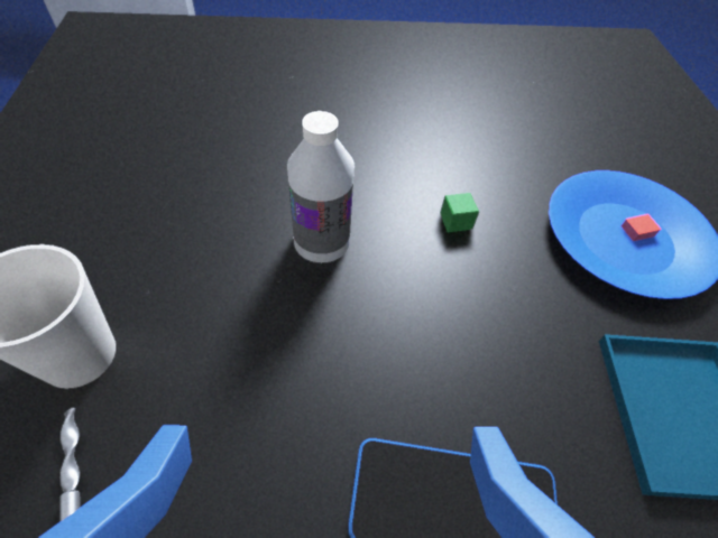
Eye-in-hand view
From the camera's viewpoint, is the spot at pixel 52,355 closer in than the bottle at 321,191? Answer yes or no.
yes
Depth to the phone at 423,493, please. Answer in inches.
I'd say 14.5 in.
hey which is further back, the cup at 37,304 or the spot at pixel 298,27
The spot at pixel 298,27, I'd say.
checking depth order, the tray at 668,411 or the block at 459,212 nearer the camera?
It looks like the tray is nearer.
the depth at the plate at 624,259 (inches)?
It's about 20.8 in away.
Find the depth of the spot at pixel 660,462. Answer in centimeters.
The spot at pixel 660,462 sits about 39.7 cm away.
